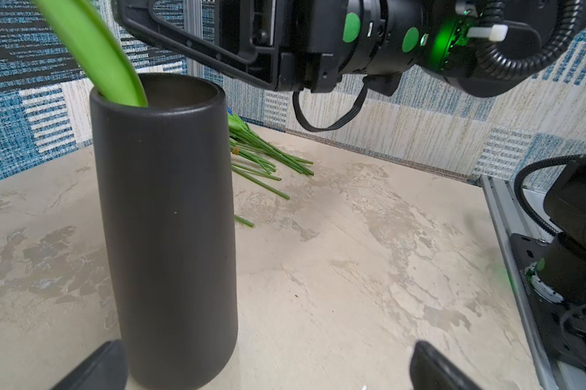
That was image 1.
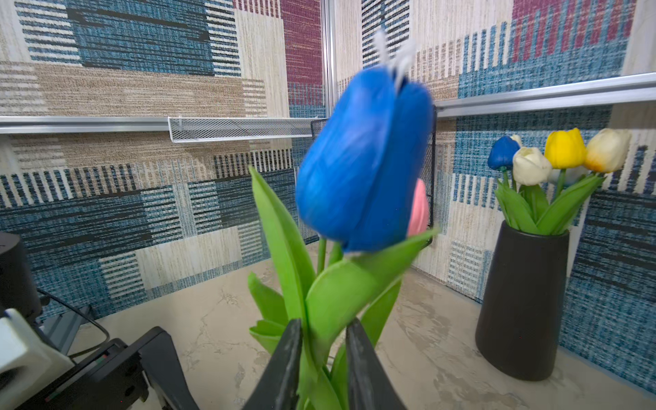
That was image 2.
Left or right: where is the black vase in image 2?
Right

